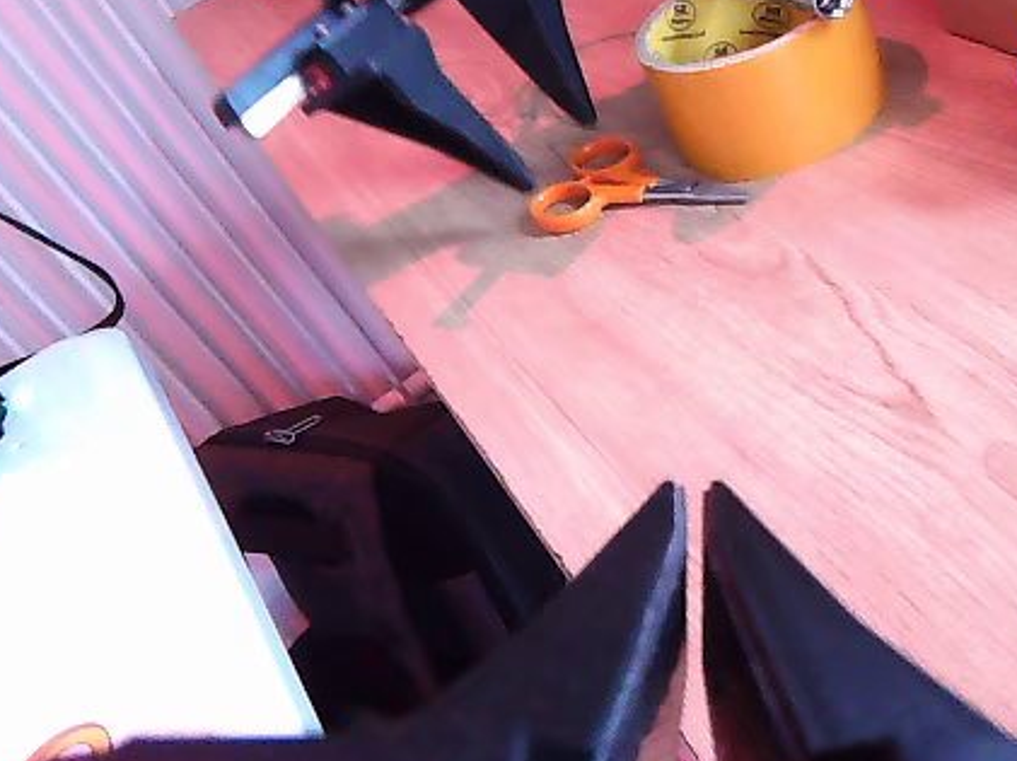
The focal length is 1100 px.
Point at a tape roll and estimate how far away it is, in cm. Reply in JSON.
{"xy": [769, 88], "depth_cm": 38.2}
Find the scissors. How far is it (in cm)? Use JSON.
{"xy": [607, 165], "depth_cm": 46.1}
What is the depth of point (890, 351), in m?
0.313
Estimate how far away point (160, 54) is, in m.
1.081
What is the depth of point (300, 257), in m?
1.234
